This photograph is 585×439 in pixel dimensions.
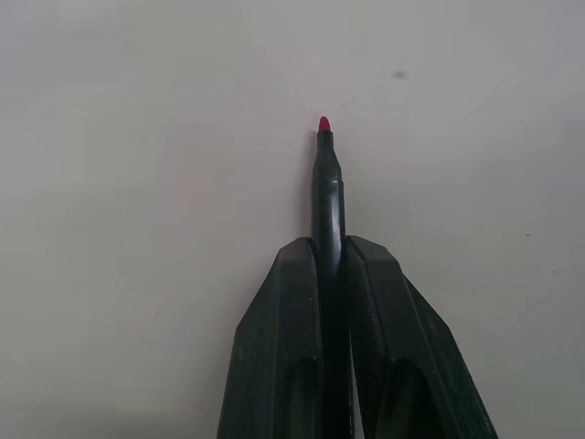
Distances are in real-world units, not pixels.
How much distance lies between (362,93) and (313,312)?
8.5 cm

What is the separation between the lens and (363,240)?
0.090 meters

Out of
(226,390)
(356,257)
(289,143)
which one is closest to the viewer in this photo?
(226,390)

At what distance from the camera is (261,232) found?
0.368 ft

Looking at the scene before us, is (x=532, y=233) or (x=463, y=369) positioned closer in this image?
(x=463, y=369)

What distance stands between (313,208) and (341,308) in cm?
2.8

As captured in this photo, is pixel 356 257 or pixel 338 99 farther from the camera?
pixel 338 99

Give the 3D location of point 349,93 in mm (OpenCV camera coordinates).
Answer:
(19, -44, 123)

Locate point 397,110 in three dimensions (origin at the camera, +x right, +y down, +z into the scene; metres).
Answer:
(0.035, -0.037, 0.120)

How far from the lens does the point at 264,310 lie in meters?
0.069

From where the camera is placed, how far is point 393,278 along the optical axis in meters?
0.072

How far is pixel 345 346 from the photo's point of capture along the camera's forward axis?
0.270ft

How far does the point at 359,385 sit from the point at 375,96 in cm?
9.2

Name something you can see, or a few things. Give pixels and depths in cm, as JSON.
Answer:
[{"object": "marker", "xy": [328, 197], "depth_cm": 9.6}]

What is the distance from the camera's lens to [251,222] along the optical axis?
0.113m

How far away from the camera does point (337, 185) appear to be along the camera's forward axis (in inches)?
3.86

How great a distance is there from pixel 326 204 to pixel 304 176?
23 mm

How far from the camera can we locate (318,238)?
0.306ft
